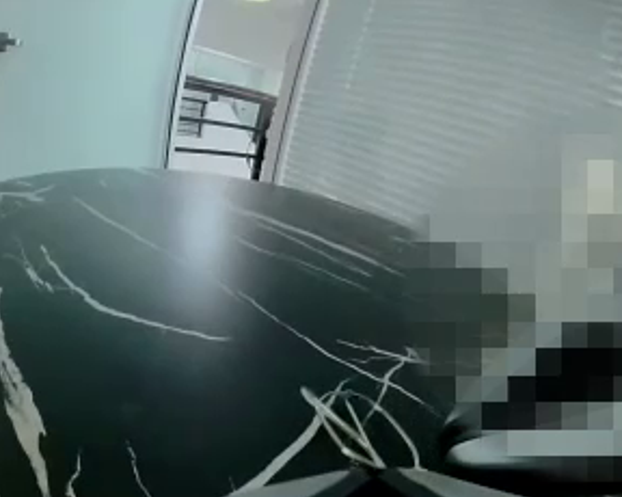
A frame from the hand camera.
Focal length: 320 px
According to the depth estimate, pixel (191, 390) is 6.2 inches from the camera.
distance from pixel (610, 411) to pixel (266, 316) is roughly 8.3 inches
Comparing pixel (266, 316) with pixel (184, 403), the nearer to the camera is pixel (184, 403).
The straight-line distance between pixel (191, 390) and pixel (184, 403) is 0.4 inches.
